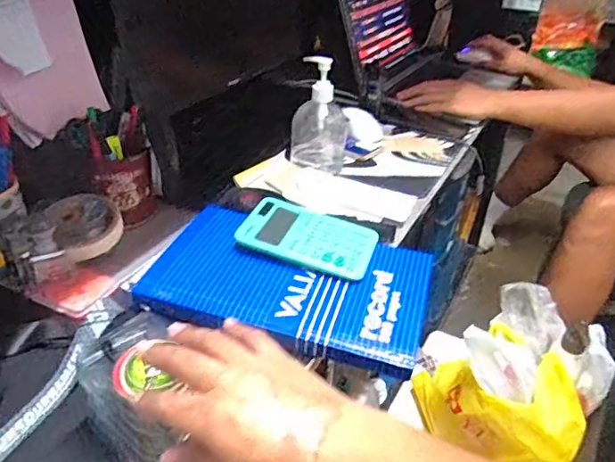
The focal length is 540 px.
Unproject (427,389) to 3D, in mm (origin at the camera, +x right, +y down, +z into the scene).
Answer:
(176, 232, 791)

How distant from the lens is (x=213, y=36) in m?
1.011

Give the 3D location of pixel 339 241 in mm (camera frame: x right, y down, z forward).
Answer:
(36, 12, 623)

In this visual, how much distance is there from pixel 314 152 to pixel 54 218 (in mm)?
406

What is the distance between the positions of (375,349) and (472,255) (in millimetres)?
1384

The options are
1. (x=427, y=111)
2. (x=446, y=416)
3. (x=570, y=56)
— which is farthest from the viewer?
(x=570, y=56)

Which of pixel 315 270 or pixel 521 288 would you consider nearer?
pixel 315 270

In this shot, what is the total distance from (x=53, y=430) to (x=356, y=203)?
18.45 inches

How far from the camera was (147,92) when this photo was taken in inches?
37.95

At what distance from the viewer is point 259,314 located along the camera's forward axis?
1.737 ft

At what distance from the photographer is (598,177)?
5.218 ft

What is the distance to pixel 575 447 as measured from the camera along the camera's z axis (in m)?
0.672

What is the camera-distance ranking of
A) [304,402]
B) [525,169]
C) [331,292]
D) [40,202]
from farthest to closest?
[525,169] > [40,202] > [331,292] > [304,402]

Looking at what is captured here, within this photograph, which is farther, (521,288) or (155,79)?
(155,79)

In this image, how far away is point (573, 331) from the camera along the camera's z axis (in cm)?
70.9

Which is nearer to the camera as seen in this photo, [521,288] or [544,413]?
[544,413]

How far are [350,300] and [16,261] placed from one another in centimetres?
35.4

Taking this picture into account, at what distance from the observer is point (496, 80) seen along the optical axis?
1350mm

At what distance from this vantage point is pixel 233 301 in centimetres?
54.1

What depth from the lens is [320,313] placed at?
53.4 cm

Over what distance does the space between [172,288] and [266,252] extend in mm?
106

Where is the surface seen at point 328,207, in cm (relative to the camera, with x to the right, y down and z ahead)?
(2.9, -3.3, 74.7)

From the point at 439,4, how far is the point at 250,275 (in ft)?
4.202
